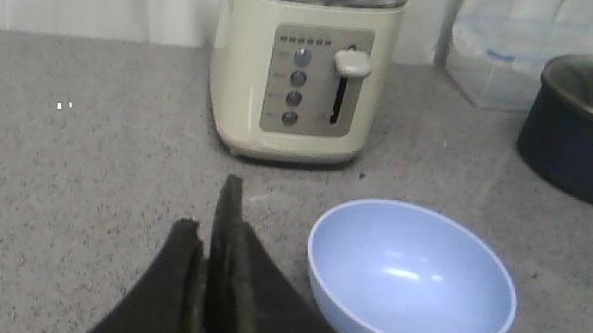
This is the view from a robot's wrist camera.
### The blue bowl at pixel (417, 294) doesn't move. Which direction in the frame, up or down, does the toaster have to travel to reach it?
Down

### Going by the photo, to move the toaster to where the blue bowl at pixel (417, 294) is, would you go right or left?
Right

